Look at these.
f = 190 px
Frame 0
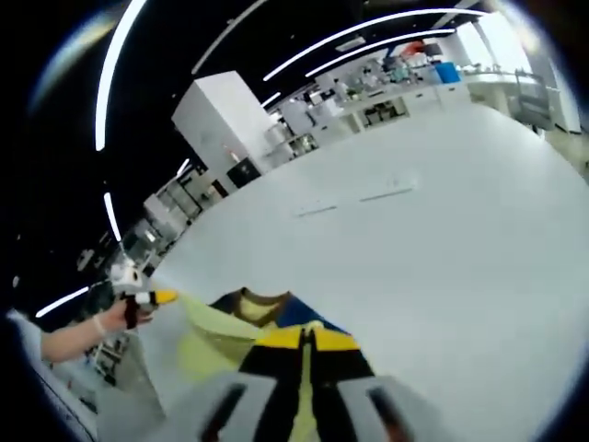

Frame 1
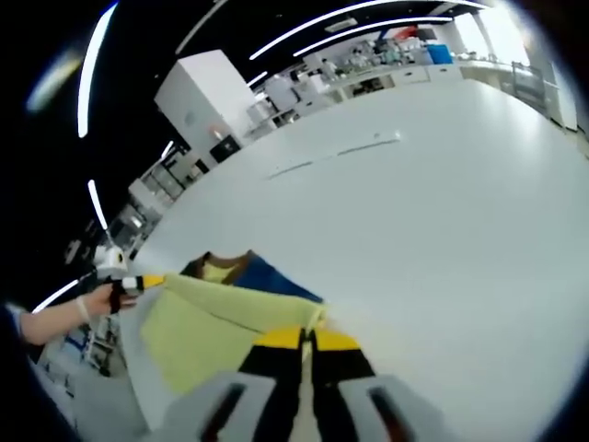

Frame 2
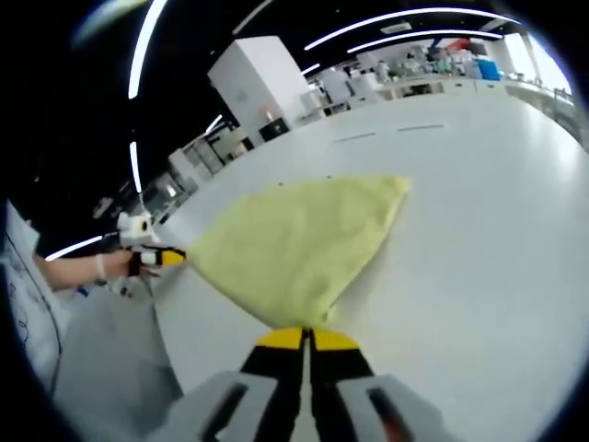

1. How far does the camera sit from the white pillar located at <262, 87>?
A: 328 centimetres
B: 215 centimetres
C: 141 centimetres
B: 215 centimetres
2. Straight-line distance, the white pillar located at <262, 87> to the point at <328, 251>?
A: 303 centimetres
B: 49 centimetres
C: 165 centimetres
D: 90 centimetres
A: 303 centimetres
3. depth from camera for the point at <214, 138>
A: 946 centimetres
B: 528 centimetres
B: 528 centimetres
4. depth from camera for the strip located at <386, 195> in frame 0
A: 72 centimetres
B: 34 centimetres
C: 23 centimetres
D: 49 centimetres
B: 34 centimetres
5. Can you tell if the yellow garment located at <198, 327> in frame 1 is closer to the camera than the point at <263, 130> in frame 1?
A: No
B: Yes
B: Yes
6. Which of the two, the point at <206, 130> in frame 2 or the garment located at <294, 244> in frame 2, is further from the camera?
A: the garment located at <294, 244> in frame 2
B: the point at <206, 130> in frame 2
B: the point at <206, 130> in frame 2
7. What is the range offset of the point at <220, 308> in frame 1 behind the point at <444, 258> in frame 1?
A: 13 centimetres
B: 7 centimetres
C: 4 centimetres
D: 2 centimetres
B: 7 centimetres
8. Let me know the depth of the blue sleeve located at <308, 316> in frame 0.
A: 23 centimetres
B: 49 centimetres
A: 23 centimetres
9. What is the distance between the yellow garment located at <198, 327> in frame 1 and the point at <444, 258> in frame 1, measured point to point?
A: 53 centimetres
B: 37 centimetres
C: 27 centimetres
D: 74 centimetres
C: 27 centimetres
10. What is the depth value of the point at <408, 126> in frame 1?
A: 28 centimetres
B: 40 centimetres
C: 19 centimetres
A: 28 centimetres
